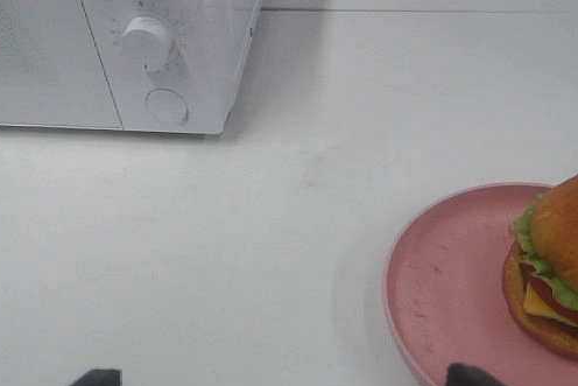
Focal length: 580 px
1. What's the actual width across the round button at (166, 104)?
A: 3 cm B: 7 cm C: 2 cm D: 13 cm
A
